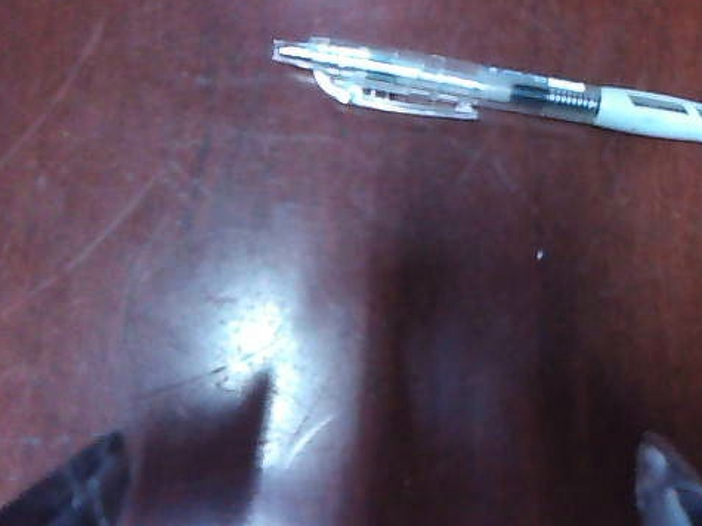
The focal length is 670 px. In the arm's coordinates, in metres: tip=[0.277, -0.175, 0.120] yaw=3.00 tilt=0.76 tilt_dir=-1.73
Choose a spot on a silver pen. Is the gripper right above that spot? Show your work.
Silver pen: pixel (384, 79)
Going straight down, the gripper lands at: (403, 424)
Offset right in the image ≈ -0.008 m
Offset up in the image ≈ 0.088 m
Image right, in the arm's axes = (cos(yaw), sin(yaw)) = (cos(3.00), sin(3.00)) = (-0.990, 0.141)
Image up, in the arm's axes = (-sin(yaw), cos(yaw)) = (-0.141, -0.990)
Move = offset right · image right + offset up · image up = -0.008 · (-0.990, 0.141) + 0.088 · (-0.141, -0.990) = (-0.004, -0.088) m
New position = tip + move = (0.277, -0.175) + (-0.004, -0.088) = (0.273, -0.263) m
Distance to move = √((-0.004)² + (-0.088)²) = 0.088 m
Lined up (within 0.02 m)? 0.088 ≥ 0.02, so no
